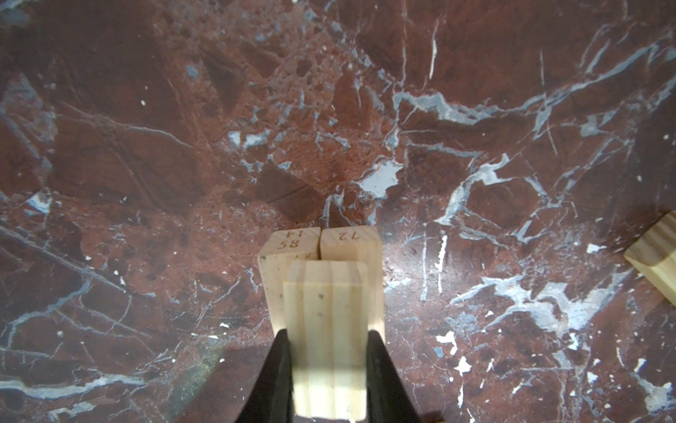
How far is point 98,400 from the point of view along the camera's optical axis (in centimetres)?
16.1

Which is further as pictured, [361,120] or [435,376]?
[435,376]

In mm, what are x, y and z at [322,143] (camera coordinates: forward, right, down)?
(112, -7, -29)

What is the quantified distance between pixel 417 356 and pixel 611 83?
159 millimetres

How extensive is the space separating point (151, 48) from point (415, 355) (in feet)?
0.661

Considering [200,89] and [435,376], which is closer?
[200,89]

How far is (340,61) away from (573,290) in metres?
0.168

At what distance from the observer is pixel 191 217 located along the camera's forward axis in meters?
0.123

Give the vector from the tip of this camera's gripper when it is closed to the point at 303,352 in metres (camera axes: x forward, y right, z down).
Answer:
(-0.007, -0.011, -0.003)

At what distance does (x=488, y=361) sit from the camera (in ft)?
0.485

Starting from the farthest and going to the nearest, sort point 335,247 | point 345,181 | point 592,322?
1. point 592,322
2. point 345,181
3. point 335,247

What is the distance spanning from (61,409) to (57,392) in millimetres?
15

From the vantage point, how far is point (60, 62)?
4.07 inches

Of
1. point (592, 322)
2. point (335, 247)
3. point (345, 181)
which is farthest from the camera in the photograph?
point (592, 322)

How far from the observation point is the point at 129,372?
153 millimetres

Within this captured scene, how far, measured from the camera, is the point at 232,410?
0.162 m

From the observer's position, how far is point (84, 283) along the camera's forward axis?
13.5cm

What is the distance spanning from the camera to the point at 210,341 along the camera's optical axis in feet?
0.477

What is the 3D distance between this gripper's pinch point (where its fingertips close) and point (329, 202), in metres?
0.061

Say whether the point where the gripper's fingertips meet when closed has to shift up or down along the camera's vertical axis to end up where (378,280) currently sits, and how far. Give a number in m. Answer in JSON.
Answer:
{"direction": "up", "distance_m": 0.025}

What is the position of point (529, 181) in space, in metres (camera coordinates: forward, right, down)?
(0.116, 0.094, -0.013)

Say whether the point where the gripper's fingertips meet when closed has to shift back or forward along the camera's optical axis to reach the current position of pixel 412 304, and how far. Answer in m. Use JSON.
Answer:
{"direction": "forward", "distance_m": 0.042}

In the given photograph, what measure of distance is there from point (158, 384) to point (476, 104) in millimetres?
240

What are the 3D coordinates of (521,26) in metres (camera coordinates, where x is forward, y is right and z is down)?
(0.098, 0.076, -0.071)

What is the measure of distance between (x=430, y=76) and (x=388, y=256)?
8.2 cm

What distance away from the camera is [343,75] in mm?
104

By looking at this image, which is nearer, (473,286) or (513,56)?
(513,56)
